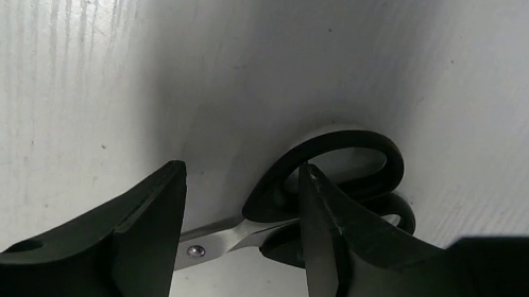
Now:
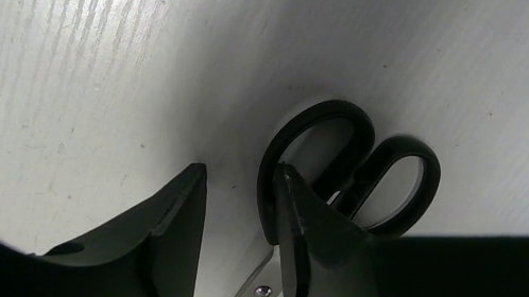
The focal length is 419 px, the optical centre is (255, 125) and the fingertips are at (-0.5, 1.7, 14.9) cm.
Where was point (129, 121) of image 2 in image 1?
[86, 126]
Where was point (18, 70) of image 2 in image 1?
out of view
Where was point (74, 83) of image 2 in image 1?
[23, 97]
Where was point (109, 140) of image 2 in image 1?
[71, 146]
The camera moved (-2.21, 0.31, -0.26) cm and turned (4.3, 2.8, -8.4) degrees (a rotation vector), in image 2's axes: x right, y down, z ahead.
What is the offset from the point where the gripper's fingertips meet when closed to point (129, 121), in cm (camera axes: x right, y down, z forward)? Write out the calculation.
Match in image 1: (86, 126)
Lens distortion: small
Without the rotation = (86, 126) rotated by (-4.3, -2.8, 8.4) degrees = (61, 131)
Shift in x = 61 - 129 = -68 px
Pixels from centre = 61 - 255 = -194 px
Depth = (focal length * move right - pixels from centre * move ahead) / shift = (419 * (-2.21) - (-194) * (-0.26)) / (-68) = (-925.99 - 50.44) / (-68) = -976.43 / (-68) = 14.4 cm
Right of the camera = (x - centre x) * depth / focal length = (129 - 255) * 14.4 / 419 = -4.3 cm
Down from the camera = (y - centre y) * depth / focal length = (121 - 125) * 14.4 / 419 = -0.1 cm
Offset = (right, down, depth) - fingertips = (-4.3, -0.1, 14.4) - (-0.5, 1.7, 14.9) = (-3.8, -1.8, -0.5) cm
Between the fingers? maybe
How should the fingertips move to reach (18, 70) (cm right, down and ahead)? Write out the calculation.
Match in image 1: out of view, so can't triangulate
Depth: about 13.0 cm
Right of the camera = (x - centre x) * depth / focal length = (18 - 255) * 13.0 / 419 = -7.4 cm
Down from the camera = (y - centre y) * depth / focal length = (70 - 125) * 13.0 / 419 = -1.7 cm
Offset = (right, down, depth) - fingertips = (-7.4, -1.7, 13.0) - (-0.5, 1.7, 14.9) = (-6.9, -3.4, -1.9) cm
Between the fingers? no
